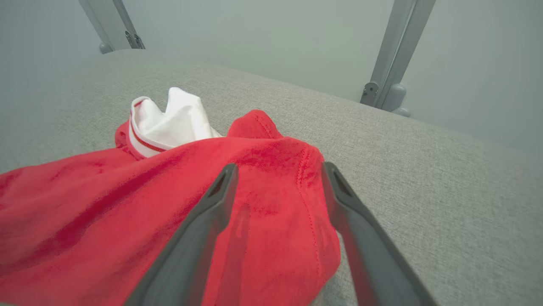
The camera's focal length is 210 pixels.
The spot at pixel x=416, y=114 appears at a camera distance of 545 mm.
Of the spot at pixel x=146, y=43 and the spot at pixel x=378, y=160, the camera is closer to the spot at pixel x=378, y=160.
The range from the camera to the spot at pixel x=132, y=34 is 850 mm.
Out of the spot at pixel x=265, y=55 and the spot at pixel x=408, y=225, the one further from the camera is the spot at pixel x=265, y=55.
The spot at pixel x=264, y=33 appears at a camera distance of 582 mm.
Going straight from the spot at pixel x=265, y=55 to the spot at pixel x=378, y=160 covers 538 mm.
The 3D distance between the spot at pixel x=264, y=33 and the spot at pixel x=416, y=114 comes to 466 mm.
